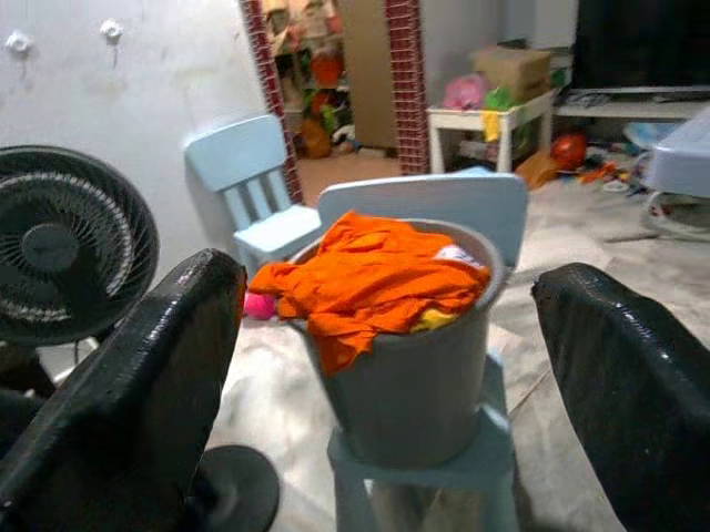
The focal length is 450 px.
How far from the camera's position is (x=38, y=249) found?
54.6cm

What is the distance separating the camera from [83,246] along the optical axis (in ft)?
1.90

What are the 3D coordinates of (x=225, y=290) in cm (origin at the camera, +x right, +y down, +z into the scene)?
(-2.6, 0.5, 8.7)

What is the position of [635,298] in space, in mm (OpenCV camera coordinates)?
(46, 6, 75)

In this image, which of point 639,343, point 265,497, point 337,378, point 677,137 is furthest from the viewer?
point 265,497

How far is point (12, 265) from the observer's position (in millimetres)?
543

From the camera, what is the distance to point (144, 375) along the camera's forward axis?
6.0cm

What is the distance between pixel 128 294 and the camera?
60.6cm

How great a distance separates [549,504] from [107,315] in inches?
32.56

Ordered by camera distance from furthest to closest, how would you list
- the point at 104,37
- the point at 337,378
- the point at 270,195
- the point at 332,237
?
the point at 270,195, the point at 104,37, the point at 332,237, the point at 337,378

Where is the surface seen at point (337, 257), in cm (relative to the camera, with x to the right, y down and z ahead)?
(-2.7, -0.7, 61.4)

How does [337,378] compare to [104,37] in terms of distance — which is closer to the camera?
[337,378]

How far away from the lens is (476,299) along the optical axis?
1.716 ft

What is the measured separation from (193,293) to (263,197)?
4.922ft

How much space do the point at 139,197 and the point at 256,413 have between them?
71.2 centimetres

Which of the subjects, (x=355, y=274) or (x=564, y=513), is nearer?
(x=355, y=274)

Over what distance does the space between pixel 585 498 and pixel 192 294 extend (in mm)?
994

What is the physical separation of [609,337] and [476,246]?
0.59m

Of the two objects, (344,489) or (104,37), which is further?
(104,37)

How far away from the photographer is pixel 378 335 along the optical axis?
49.5 centimetres

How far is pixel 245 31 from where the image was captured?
1.43 meters

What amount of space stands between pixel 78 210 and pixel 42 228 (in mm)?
48

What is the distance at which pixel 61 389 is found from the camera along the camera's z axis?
0.06 meters
